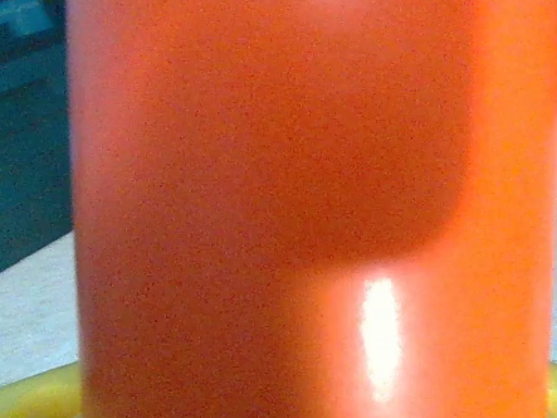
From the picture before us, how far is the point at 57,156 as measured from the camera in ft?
1.758

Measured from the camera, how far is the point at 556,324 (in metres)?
0.300

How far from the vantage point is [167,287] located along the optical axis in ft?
0.152

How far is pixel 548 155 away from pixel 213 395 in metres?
0.040

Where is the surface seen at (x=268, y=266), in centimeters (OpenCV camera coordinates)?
(-0.1, 0.5, 4.4)

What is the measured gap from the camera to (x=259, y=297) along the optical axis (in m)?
0.045

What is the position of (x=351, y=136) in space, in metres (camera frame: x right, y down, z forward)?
(0.006, -0.006, 0.042)

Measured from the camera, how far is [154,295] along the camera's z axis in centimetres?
4.7

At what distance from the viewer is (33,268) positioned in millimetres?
517

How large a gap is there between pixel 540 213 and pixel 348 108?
22 mm

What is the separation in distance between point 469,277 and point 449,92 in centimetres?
1.7

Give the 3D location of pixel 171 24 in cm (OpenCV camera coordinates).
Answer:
(-0.9, -1.6, 4.3)

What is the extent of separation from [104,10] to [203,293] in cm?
2.8

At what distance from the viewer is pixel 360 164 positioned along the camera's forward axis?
1.66 inches

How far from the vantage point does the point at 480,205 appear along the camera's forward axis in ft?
0.142

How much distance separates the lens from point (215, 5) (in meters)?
0.041

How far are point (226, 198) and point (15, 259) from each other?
561 millimetres
